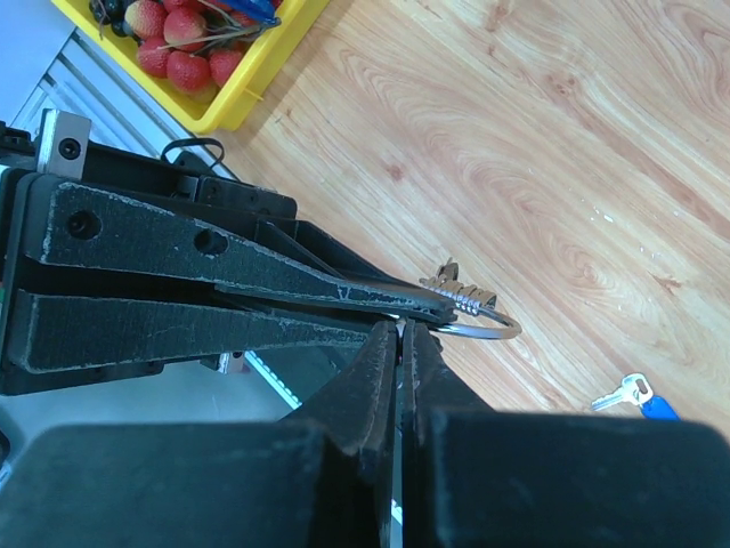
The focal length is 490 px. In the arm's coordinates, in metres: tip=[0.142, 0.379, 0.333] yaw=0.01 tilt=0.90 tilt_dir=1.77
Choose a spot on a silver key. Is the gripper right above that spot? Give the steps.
Silver key: pixel (632, 393)
Spot straight below the gripper: (476, 289)
Error right in the picture ~ 0.134 m
Error up in the picture ~ -0.090 m
Picture right, in the arm's axes = (cos(yaw), sin(yaw)) = (cos(0.01), sin(0.01)) = (1.000, 0.010)
Picture up, in the arm's axes = (-sin(yaw), cos(yaw)) = (-0.010, 1.000)
Move = error right * picture right + error up * picture up = 0.134 * (1.000, 0.010) + (-0.090) * (-0.010, 1.000) = (0.135, -0.089) m
New position = tip + move = (0.142, 0.379) + (0.135, -0.089) = (0.277, 0.290) m
Distance to move = sqrt(0.135**2 + (-0.089)**2) = 0.162 m
Lined up (within 0.02 m)? 0.162 >= 0.02, so no
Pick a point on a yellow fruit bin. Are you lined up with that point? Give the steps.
Yellow fruit bin: pixel (222, 114)
Spot straight below the gripper: (476, 289)
Error right in the picture ~ -0.227 m
Error up in the picture ~ 0.166 m
Picture right, in the arm's axes = (cos(yaw), sin(yaw)) = (cos(0.01), sin(0.01)) = (1.000, 0.010)
Picture up, in the arm's axes = (-sin(yaw), cos(yaw)) = (-0.010, 1.000)
Move = error right * picture right + error up * picture up = -0.227 * (1.000, 0.010) + 0.166 * (-0.010, 1.000) = (-0.229, 0.164) m
New position = tip + move = (0.142, 0.379) + (-0.229, 0.164) = (-0.087, 0.543) m
Distance to move = sqrt((-0.229)**2 + 0.164**2) = 0.282 m
Lined up (within 0.02 m)? 0.282 >= 0.02, so no
